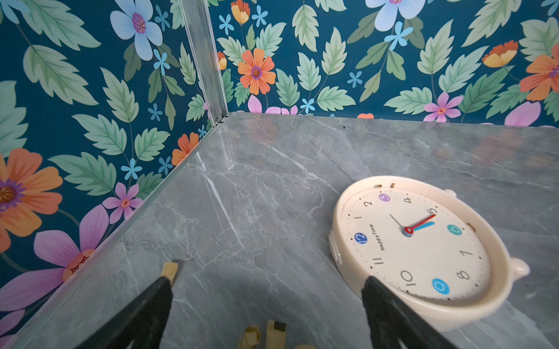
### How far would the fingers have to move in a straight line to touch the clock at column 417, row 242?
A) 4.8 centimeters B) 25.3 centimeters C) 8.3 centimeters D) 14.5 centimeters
D)

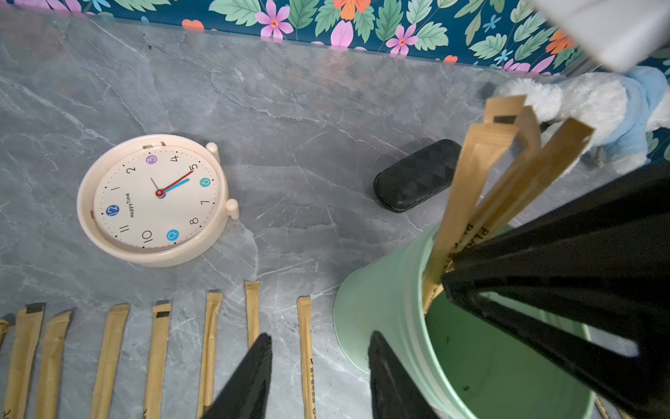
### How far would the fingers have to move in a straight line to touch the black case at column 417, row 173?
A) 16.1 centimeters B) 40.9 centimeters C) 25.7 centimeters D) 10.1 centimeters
C)

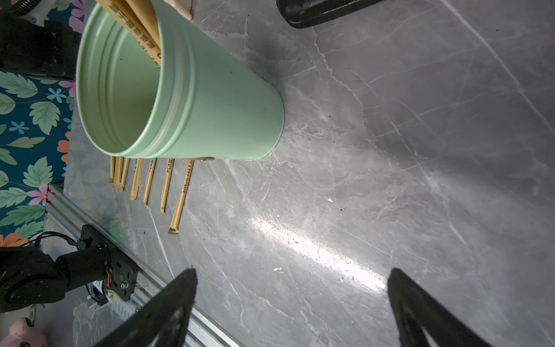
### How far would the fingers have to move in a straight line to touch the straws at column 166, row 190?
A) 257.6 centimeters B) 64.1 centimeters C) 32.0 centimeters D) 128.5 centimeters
C)

